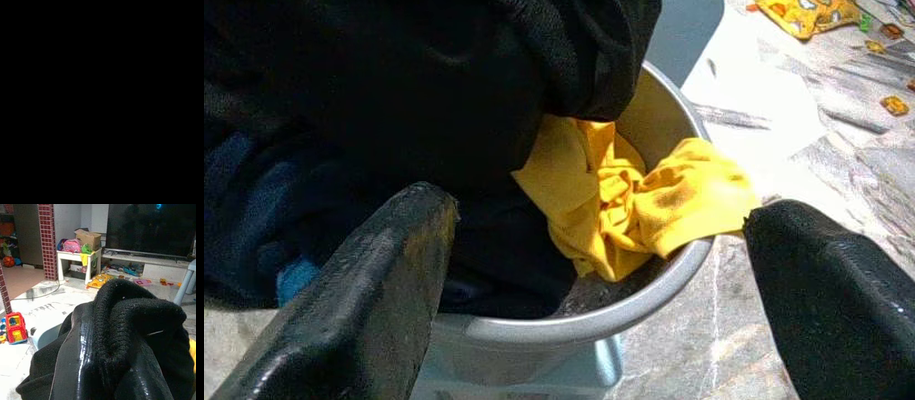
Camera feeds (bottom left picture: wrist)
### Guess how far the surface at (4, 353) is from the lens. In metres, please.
1.092 metres.

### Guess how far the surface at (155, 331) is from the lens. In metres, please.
0.087 metres.

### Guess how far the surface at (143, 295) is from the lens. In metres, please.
0.094 metres.

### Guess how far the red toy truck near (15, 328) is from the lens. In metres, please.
1.128 metres.

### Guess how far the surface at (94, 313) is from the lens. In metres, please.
0.069 metres.

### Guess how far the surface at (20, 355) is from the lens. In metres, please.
1.082 metres.

